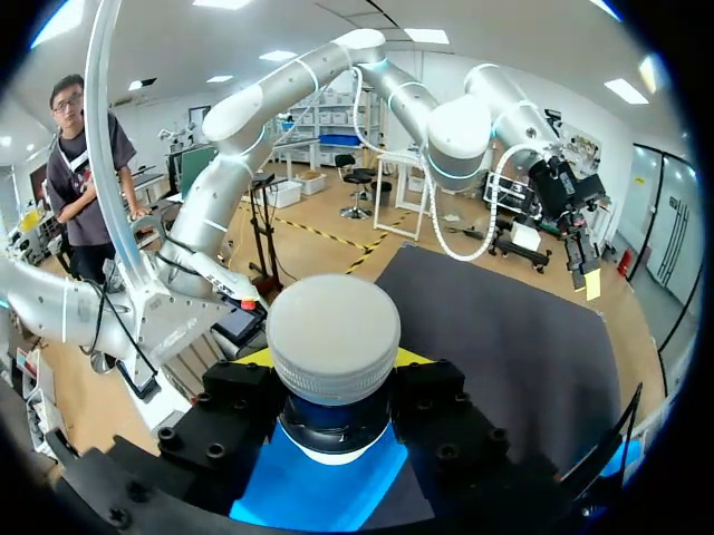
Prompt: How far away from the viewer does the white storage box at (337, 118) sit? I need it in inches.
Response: The white storage box at (337, 118) is at a depth of 145.5 inches.

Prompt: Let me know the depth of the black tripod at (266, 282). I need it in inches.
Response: In camera coordinates, the black tripod at (266, 282) has a depth of 56.3 inches.

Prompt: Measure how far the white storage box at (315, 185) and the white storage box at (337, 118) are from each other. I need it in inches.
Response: The direct distance between the white storage box at (315, 185) and the white storage box at (337, 118) works out to 66.9 inches.

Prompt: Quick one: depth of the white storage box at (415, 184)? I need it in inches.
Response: Measured from the camera, the white storage box at (415, 184) is 123.0 inches away.

